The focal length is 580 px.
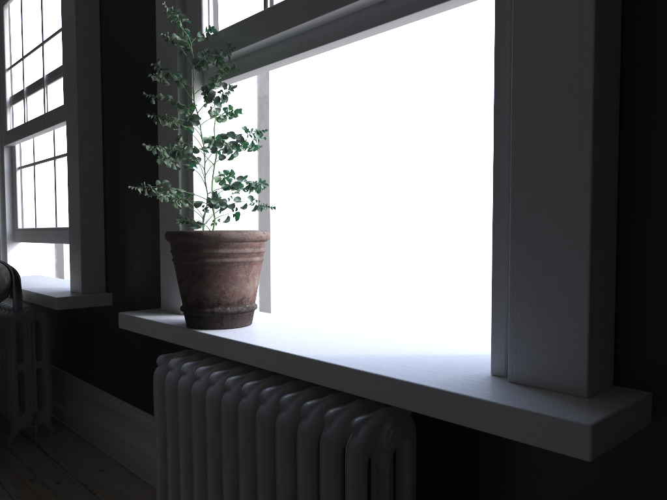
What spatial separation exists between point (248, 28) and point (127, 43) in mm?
1263

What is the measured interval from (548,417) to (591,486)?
1.25 ft

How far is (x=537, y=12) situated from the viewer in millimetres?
1213

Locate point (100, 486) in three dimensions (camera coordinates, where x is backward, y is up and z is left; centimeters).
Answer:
(-285, -111, 115)

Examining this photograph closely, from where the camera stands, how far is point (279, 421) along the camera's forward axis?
1.51 metres

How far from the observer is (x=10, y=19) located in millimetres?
4170

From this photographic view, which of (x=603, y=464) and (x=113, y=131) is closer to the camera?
(x=603, y=464)

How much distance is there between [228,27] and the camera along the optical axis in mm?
2111

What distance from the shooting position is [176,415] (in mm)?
1963

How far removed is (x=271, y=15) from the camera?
6.28ft

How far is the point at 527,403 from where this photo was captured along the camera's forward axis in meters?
1.13

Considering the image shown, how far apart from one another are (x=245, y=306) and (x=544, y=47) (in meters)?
1.27

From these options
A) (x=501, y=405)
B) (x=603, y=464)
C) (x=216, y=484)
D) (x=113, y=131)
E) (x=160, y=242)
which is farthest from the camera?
(x=113, y=131)

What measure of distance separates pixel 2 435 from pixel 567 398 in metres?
3.57

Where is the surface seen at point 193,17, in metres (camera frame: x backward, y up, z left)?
(-2.28, 0.96, 0.55)

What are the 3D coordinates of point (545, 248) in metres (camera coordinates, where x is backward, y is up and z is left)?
(-1.22, 0.03, -0.45)

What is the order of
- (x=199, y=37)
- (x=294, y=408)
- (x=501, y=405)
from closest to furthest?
(x=501, y=405) < (x=294, y=408) < (x=199, y=37)

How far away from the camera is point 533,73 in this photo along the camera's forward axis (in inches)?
48.1

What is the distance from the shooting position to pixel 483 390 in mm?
1228

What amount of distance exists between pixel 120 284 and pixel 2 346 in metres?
1.03

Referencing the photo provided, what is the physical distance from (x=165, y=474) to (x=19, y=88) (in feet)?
10.7

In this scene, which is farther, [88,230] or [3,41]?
[3,41]

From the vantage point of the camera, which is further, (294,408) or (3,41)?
(3,41)
